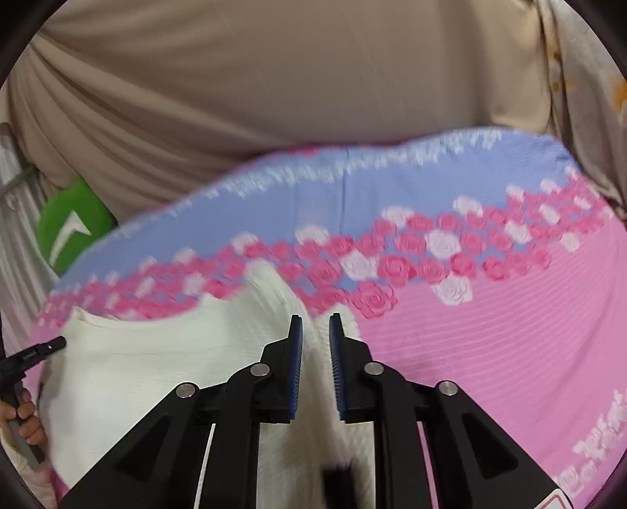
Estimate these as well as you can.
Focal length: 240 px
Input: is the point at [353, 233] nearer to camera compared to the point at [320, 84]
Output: Yes
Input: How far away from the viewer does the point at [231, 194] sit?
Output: 0.376 m.
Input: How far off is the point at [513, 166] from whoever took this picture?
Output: About 0.271 m from the camera.
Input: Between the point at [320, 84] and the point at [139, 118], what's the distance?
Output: ~0.381 m
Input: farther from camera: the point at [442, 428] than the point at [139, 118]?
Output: No
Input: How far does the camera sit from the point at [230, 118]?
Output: Around 0.378 m.
